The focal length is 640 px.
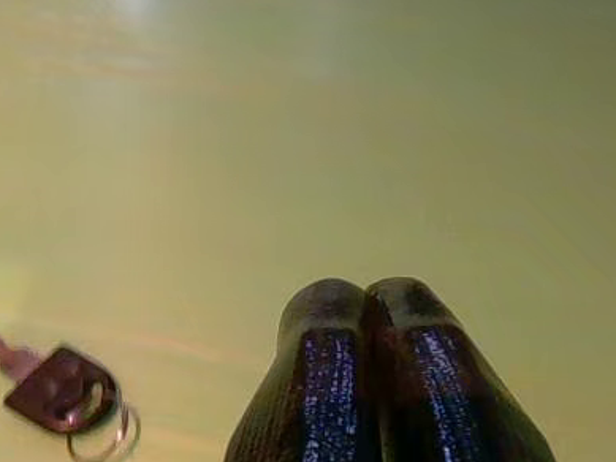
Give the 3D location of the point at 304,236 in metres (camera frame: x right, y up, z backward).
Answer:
(-0.001, -0.002, -0.195)

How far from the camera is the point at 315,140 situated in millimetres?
226

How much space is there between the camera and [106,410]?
0.15 metres

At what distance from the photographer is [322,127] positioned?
0.760 feet

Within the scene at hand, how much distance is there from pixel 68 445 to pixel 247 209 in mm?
86

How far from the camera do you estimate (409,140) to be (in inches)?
9.11

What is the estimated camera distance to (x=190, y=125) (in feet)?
0.74

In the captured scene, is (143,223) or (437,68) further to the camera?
(437,68)

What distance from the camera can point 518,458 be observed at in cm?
6.2

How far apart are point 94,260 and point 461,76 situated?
164 millimetres

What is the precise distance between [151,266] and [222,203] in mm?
32

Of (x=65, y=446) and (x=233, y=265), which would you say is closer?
(x=65, y=446)

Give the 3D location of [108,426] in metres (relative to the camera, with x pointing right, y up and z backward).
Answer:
(-0.048, -0.047, -0.151)

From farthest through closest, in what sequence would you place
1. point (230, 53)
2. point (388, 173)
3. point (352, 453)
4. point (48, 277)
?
point (230, 53) → point (388, 173) → point (48, 277) → point (352, 453)

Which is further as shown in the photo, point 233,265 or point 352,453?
point 233,265

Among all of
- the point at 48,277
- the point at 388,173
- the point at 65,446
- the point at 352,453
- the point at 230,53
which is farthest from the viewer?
the point at 230,53

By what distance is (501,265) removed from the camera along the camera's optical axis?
0.639 feet

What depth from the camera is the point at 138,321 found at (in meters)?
0.17

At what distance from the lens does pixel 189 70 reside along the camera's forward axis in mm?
248

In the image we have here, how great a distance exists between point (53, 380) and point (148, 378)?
0.074 ft

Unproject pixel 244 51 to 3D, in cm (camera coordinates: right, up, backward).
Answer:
(-2.5, 7.2, -25.9)

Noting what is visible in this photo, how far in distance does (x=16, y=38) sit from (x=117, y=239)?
11.3cm

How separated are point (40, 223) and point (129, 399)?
0.215ft
